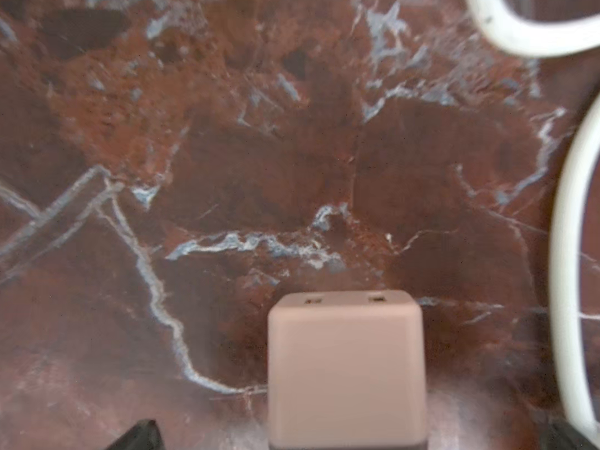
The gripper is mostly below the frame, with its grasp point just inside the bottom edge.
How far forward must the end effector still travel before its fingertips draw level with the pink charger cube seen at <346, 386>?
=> Approx. 0.5 cm.
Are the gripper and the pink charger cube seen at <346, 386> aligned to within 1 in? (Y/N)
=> Y.
